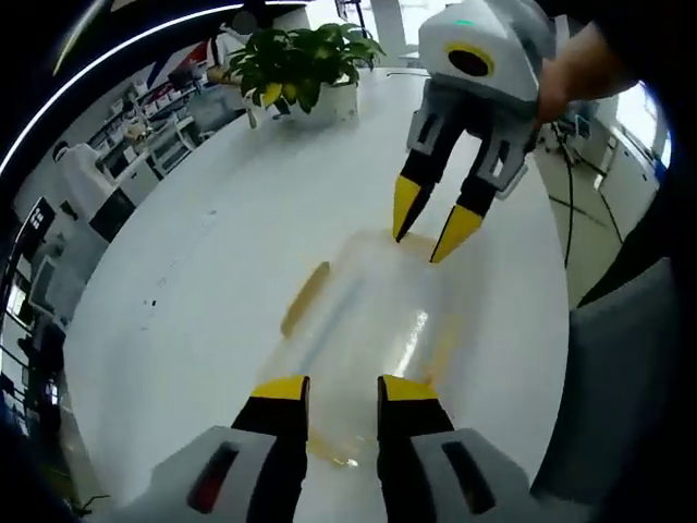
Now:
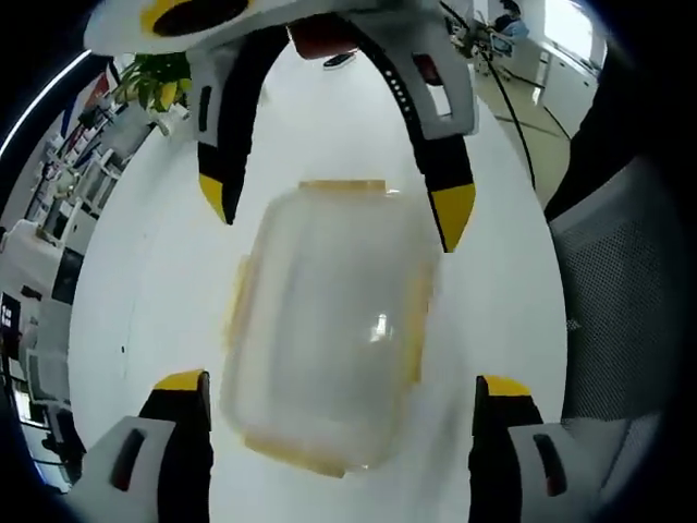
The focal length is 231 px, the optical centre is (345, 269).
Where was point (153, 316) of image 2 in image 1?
[198, 285]
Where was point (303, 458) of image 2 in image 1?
hidden
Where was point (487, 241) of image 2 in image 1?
[512, 315]
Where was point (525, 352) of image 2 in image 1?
[516, 416]
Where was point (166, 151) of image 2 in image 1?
[249, 143]
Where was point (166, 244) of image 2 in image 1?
[232, 228]
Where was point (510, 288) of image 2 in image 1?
[519, 359]
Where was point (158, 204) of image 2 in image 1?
[233, 190]
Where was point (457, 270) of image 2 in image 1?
[481, 333]
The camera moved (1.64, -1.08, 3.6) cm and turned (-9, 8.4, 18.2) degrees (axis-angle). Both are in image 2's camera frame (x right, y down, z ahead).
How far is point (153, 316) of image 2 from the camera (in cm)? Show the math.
In image 1: (198, 285)
Lens distortion: too large to triangulate
Estimated depth: about 23.3 cm
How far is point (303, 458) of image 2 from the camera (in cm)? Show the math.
In image 1: hidden, so can't triangulate
Estimated depth: about 14.9 cm
